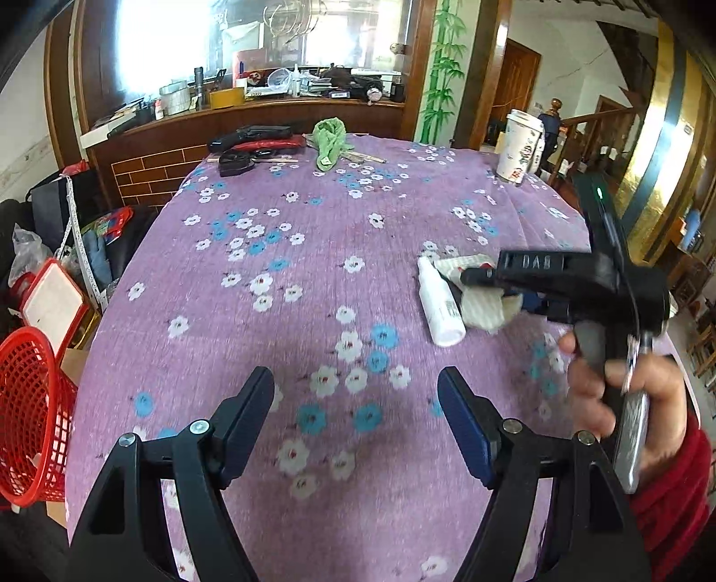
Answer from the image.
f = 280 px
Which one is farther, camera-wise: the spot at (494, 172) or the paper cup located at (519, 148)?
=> spot at (494, 172)
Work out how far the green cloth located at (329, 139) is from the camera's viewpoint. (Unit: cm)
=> 48.0
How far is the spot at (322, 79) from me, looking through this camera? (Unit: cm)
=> 62.1
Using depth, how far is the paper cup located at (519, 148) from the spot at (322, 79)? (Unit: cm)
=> 58.0
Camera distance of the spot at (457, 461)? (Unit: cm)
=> 16.8
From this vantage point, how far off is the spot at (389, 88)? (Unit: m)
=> 0.677
